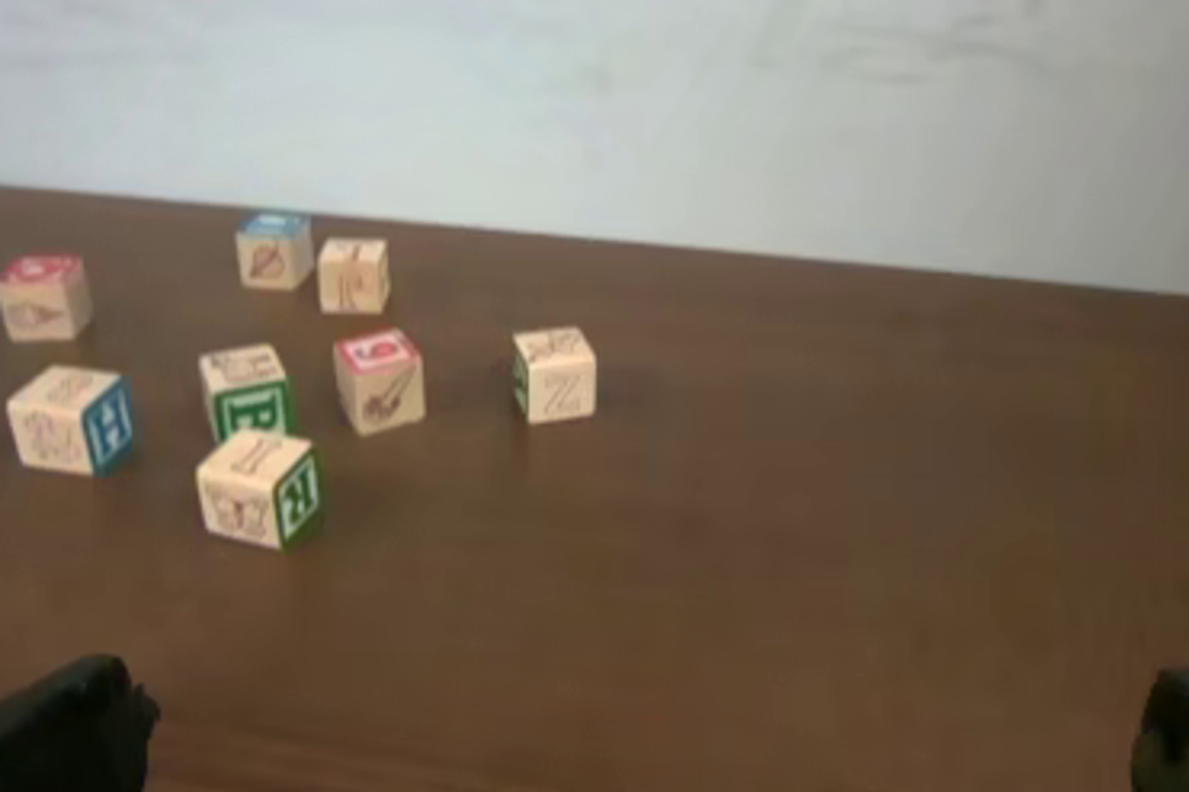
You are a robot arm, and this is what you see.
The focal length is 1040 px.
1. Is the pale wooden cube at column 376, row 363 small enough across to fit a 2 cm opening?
no
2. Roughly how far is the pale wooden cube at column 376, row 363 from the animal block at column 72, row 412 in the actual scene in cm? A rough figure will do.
11 cm
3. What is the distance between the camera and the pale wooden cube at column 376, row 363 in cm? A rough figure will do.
43 cm
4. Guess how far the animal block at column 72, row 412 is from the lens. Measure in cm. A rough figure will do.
39 cm
